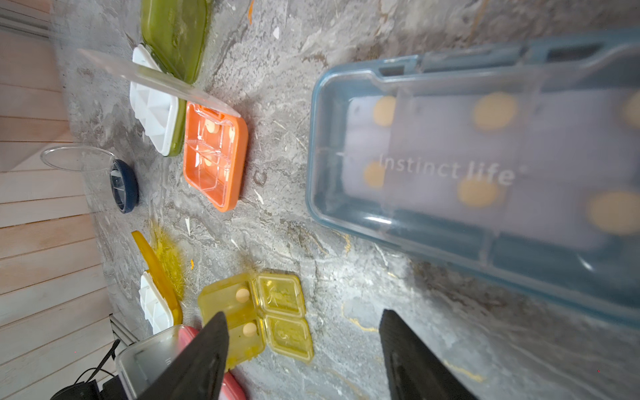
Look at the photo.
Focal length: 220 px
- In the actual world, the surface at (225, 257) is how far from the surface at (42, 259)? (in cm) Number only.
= 66.2
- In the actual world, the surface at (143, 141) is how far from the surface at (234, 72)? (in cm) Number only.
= 20.1
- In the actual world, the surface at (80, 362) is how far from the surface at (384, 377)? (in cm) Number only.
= 83.8
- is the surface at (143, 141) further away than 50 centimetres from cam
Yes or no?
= No.
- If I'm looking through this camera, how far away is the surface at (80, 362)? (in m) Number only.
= 0.581
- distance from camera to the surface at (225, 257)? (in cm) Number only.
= 21.3
